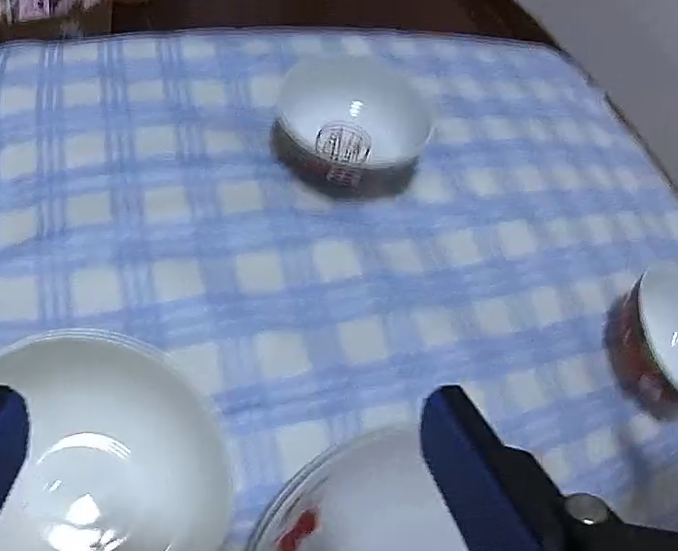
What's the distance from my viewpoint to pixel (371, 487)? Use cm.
28.2 cm
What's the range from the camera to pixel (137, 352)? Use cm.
24.3 cm
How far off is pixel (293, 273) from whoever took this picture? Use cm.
35.4 cm
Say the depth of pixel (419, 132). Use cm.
40.5 cm
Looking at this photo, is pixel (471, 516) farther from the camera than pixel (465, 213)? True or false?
false
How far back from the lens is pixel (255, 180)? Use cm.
38.4 cm
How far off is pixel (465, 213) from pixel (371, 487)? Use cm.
22.3 cm
